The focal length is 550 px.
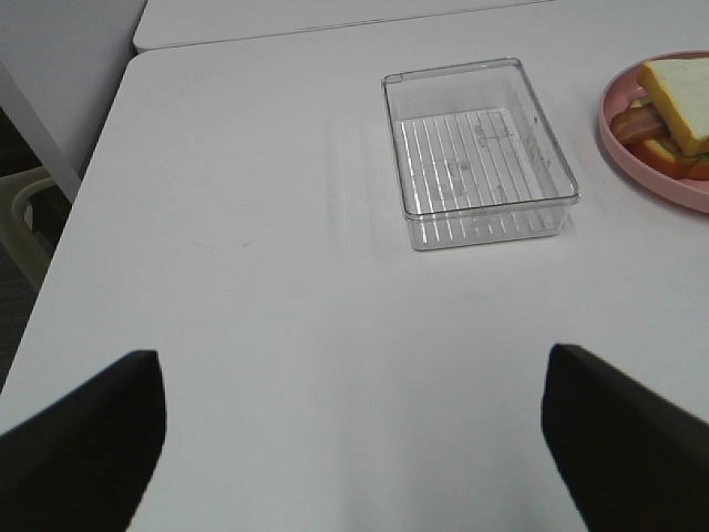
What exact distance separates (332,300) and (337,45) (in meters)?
0.37

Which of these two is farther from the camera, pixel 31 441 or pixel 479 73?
pixel 479 73

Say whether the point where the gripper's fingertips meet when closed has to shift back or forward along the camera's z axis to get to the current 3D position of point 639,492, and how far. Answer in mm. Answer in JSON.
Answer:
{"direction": "back", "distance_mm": 34}

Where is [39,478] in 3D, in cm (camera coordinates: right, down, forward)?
(-4.3, 3.2, 7.5)

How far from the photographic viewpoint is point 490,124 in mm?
543

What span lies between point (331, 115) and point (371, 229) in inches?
6.57

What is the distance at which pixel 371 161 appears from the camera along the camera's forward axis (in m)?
0.53

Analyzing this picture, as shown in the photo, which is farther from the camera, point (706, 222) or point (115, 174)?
point (115, 174)

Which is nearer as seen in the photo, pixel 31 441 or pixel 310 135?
pixel 31 441

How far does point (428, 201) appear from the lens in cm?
48.6

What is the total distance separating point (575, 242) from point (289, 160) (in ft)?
0.89

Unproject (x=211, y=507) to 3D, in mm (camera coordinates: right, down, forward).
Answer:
(-87, 163, 338)

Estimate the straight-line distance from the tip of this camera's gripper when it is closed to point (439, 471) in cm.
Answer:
24.8

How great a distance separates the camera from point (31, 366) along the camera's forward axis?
416 millimetres

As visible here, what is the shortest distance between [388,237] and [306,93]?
23.1cm

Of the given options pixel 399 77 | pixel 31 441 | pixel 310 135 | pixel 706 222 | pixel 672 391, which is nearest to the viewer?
pixel 31 441

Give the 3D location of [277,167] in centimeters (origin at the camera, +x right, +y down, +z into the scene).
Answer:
(-7.3, -7.2, 53.3)

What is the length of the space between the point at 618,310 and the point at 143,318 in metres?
0.36

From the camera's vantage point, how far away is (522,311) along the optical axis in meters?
0.40

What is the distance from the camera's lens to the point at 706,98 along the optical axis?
458 mm

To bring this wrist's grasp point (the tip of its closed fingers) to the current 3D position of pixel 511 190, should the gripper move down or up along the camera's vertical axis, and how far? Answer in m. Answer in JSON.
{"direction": "up", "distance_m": 0.077}

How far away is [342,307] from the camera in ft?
1.39

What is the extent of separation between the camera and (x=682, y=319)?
1.271ft

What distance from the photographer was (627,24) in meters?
0.63

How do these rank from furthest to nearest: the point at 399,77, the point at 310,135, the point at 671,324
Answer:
the point at 310,135, the point at 399,77, the point at 671,324

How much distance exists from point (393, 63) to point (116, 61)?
339 mm

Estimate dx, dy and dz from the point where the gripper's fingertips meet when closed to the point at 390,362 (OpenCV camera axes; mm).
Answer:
(27, 54, 267)
